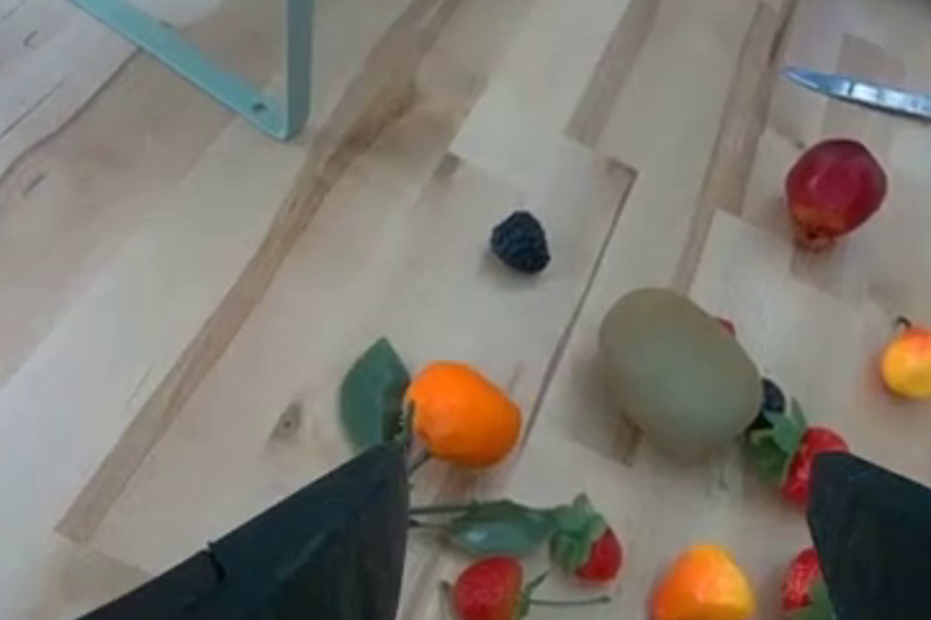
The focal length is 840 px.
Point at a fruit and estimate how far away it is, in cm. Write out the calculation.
Position in the image: (834, 176)
Endpoints: (791, 215), (875, 159)
Size in pixels = sqrt((875 - 791)^2 + (215 - 159)^2) = 101 px
Physical size: about 4.8 cm
Depth = focal length * physical size / size in pixels = 840 * 4.8 / 101 = 39.9 cm
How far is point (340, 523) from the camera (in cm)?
8.2
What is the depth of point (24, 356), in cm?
29.3
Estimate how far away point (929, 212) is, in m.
0.462
